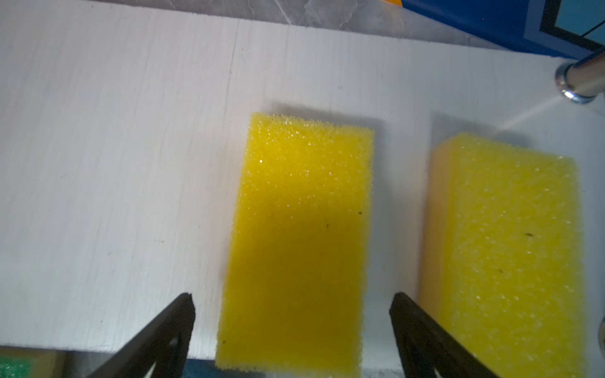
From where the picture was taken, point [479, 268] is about 10.4 centimetres away.
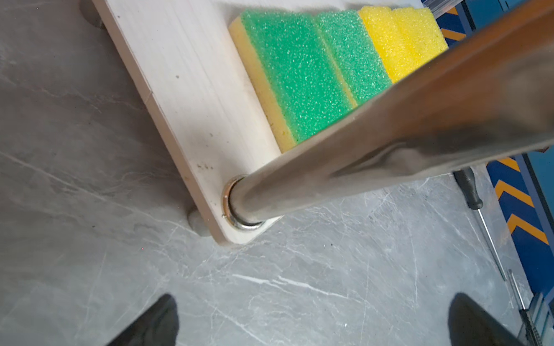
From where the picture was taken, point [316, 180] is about 11.1 centimetres away.
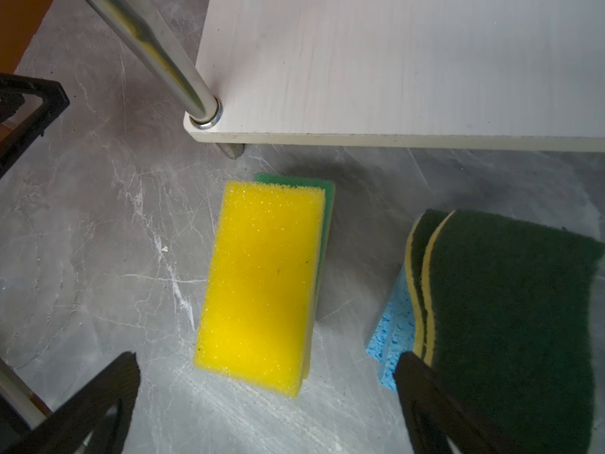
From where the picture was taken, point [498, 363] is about 14.0 centimetres away.
